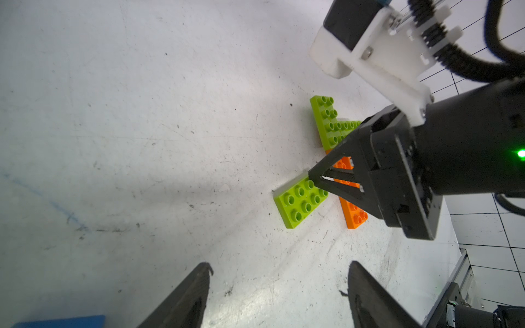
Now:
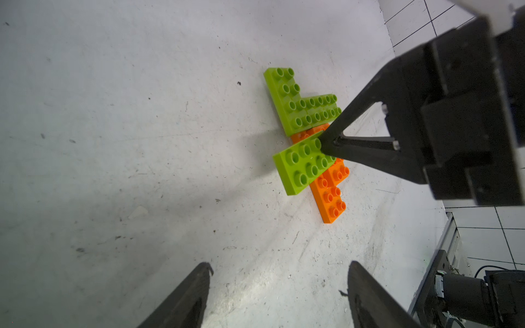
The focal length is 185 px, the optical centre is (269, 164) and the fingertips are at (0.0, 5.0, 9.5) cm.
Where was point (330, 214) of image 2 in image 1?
[355, 221]
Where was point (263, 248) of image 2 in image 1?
[301, 237]
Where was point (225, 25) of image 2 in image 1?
[284, 61]
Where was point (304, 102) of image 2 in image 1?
[340, 125]
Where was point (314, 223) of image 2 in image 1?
[340, 227]
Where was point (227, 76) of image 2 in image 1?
[283, 98]
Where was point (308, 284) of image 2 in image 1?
[333, 277]
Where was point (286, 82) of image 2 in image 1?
[327, 108]
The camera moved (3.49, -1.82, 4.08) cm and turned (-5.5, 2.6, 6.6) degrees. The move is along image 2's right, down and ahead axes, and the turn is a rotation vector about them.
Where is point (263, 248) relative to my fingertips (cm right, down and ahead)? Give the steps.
Match in image 1: (301, 237)
Lens distortion: small
Corrected for the turn = (301, 237) rotated by (5.5, -2.6, -6.6) degrees = (298, 213)
Disparity in x = 298 - 263 = 35 px
Pixels from centre = 298 - 269 = 29 px
Depth = (focal length × move right - pixels from centre × move ahead) / disparity = (185 × 3.49 - 29 × 4.08) / 35 = (645.65 - 118.32) / 35 = 527.33 / 35 = 15.1 cm
Right of the camera ≈ -0.5 cm
Down from the camera ≈ 6.5 cm
Offset = (right, down, depth) - fingertips = (-0.5, 6.5, 15.1) - (0.0, 5.0, 9.5) = (-0.5, 1.5, 5.6) cm
Is that point where the fingertips would close? no
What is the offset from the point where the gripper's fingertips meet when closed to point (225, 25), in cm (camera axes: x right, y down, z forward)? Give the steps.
Match in image 1: (284, 61)
Lens distortion: small
Corrected for the turn = (284, 61) rotated by (5.5, -2.6, -6.6) degrees = (263, 36)
Disparity in x = 263 - 225 = 38 px
Pixels from centre = 263 - 269 = -6 px
Depth = (focal length × move right - pixels from centre × move ahead) / disparity = (185 × 3.49 - (-6) × 4.08) / 38 = (645.65 - (-24.48)) / 38 = 670.13 / 38 = 17.6 cm
Right of the camera ≈ -4.3 cm
Down from the camera ≈ -12.4 cm
Offset = (right, down, depth) - fingertips = (-4.3, -12.4, 17.6) - (0.0, 5.0, 9.5) = (-4.3, -17.4, 8.1) cm
Is that point where the fingertips would close? no
